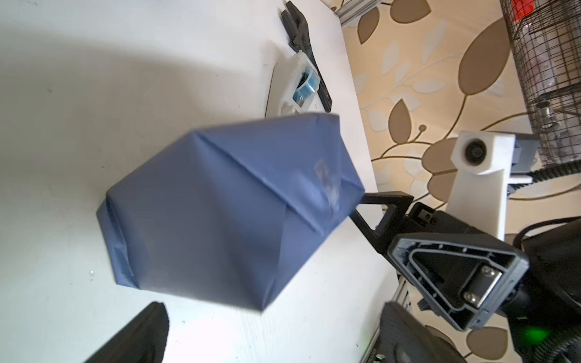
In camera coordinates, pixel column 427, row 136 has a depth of 0.634 m.
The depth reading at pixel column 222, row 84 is 0.279 m.
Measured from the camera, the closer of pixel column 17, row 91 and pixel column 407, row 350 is pixel column 407, row 350.
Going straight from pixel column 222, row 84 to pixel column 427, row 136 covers 0.563 m.
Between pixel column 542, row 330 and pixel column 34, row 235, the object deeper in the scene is pixel column 542, row 330.
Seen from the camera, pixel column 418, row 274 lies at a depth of 0.172 m.
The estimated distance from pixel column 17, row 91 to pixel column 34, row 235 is 0.088 m.
